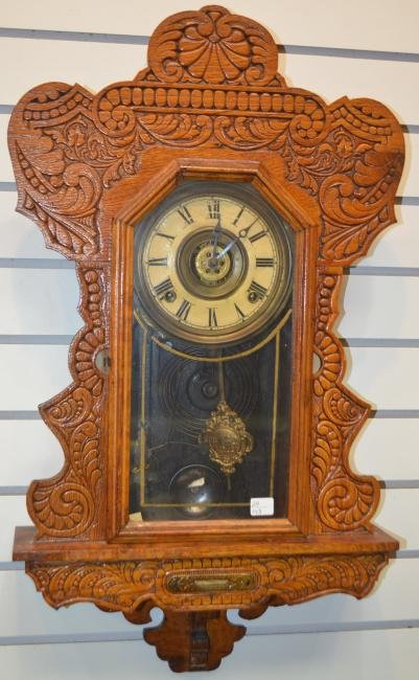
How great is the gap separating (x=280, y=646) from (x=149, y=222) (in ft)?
2.48

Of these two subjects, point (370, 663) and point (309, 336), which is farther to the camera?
point (370, 663)

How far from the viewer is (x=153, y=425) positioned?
0.93 m

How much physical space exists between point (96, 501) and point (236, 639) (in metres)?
0.38

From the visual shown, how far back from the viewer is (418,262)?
1156 mm

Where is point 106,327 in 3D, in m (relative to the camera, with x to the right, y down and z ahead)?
(-0.14, -0.02, 0.92)

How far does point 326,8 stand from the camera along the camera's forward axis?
113 cm

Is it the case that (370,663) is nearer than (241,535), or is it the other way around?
(241,535)

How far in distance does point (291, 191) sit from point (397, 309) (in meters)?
0.34

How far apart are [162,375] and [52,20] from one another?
1.93 ft

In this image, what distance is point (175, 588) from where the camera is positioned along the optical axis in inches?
36.1

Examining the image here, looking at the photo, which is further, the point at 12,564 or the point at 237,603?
the point at 12,564

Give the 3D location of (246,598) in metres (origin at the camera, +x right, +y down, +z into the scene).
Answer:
(0.05, 0.35, 0.93)

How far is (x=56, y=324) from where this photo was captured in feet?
3.58

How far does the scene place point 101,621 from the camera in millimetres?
1136

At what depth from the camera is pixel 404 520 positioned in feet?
3.89

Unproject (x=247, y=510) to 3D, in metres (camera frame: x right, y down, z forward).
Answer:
(0.05, 0.23, 0.95)

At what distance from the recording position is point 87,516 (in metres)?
0.92

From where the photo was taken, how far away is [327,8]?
113 centimetres

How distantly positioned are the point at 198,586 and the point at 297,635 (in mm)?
361

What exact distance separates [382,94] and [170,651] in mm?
964
